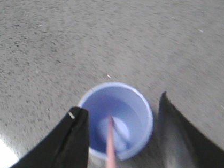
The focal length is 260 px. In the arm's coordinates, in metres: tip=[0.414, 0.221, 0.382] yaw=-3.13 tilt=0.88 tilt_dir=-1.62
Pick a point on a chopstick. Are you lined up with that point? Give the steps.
Chopstick: at (110, 149)
Spot straight below the gripper: (116, 159)
Error right in the image ~ -0.004 m
Error up in the image ~ 0.011 m
Image right, in the arm's axes = (cos(yaw), sin(yaw)) = (cos(-3.13), sin(-3.13)) = (-1.000, -0.012)
Image up, in the arm's axes = (-sin(yaw), cos(yaw)) = (0.012, -1.000)
Move = error right * image right + error up * image up = -0.004 * (-1.000, -0.012) + 0.011 * (0.012, -1.000) = (0.004, -0.011) m
New position = tip + move = (0.414, 0.221) + (0.004, -0.011) = (0.418, 0.210) m
Distance to move = sqrt(0.004**2 + (-0.011)**2) = 0.012 m
Lined up (within 0.02 m)? 0.012 < 0.02, so yes
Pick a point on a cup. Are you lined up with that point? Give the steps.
Cup: at (136, 100)
Spot straight below the gripper: (116, 159)
Error right in the image ~ 0.026 m
Error up in the image ~ 0.068 m
Image right, in the arm's axes = (cos(yaw), sin(yaw)) = (cos(-3.13), sin(-3.13)) = (-1.000, -0.012)
Image up, in the arm's axes = (-sin(yaw), cos(yaw)) = (0.012, -1.000)
Move = error right * image right + error up * image up = 0.026 * (-1.000, -0.012) + 0.068 * (0.012, -1.000) = (-0.025, -0.068) m
New position = tip + move = (0.414, 0.221) + (-0.025, -0.068) = (0.389, 0.153) m
Distance to move = sqrt((-0.025)**2 + (-0.068)**2) = 0.072 m
Lined up (within 0.02 m)? 0.072 >= 0.02, so no
